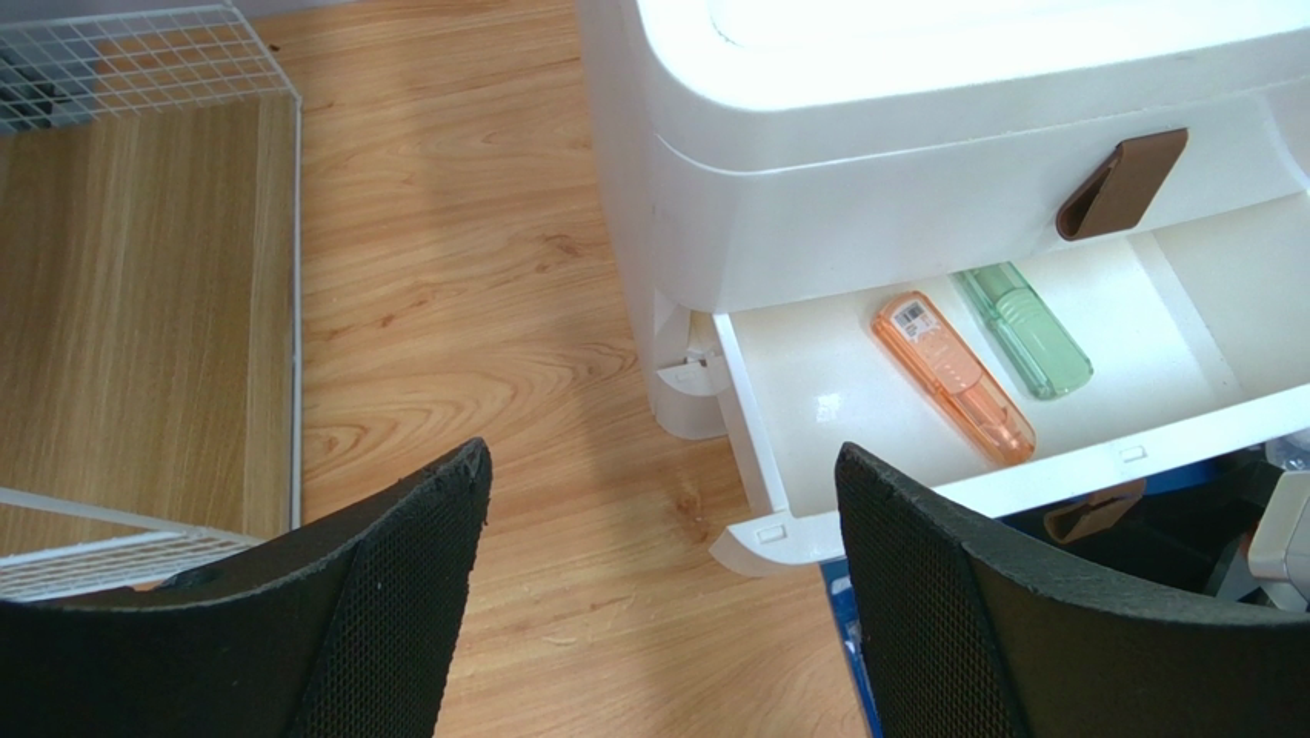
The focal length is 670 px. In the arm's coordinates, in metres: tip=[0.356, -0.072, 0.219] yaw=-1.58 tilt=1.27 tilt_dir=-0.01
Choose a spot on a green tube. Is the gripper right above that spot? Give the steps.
Green tube: pixel (1052, 365)
Where the gripper would land: (664, 568)
Gap right in the picture ~ 0.163 m
Gap up in the picture ~ 0.072 m
Picture right, in the arm's axes = (cos(yaw), sin(yaw)) = (cos(-1.58), sin(-1.58)) = (-0.009, -1.000)
Picture up, in the arm's axes = (-sin(yaw), cos(yaw)) = (1.000, -0.009)
Move = gap right * picture right + gap up * picture up = 0.163 * (-0.009, -1.000) + 0.072 * (1.000, -0.009) = (0.071, -0.164) m
New position = tip + move = (0.356, -0.072) + (0.071, -0.164) = (0.427, -0.236) m
Distance to move = sqrt(0.071**2 + (-0.164)**2) = 0.179 m
Lined up (within 0.02 m)? 0.179 >= 0.02, so no
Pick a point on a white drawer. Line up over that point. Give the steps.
White drawer: pixel (1180, 299)
Where the gripper would land: (664, 568)
Gap right in the picture ~ 0.238 m
Gap up in the picture ~ 0.111 m
Picture right, in the arm's axes = (cos(yaw), sin(yaw)) = (cos(-1.58), sin(-1.58)) = (-0.009, -1.000)
Picture up, in the arm's axes = (-sin(yaw), cos(yaw)) = (1.000, -0.009)
Move = gap right * picture right + gap up * picture up = 0.238 * (-0.009, -1.000) + 0.111 * (1.000, -0.009) = (0.109, -0.239) m
New position = tip + move = (0.356, -0.072) + (0.109, -0.239) = (0.465, -0.311) m
Distance to move = sqrt(0.109**2 + (-0.239)**2) = 0.263 m
Already lined up (within 0.02 m)? 0.263 >= 0.02, so no
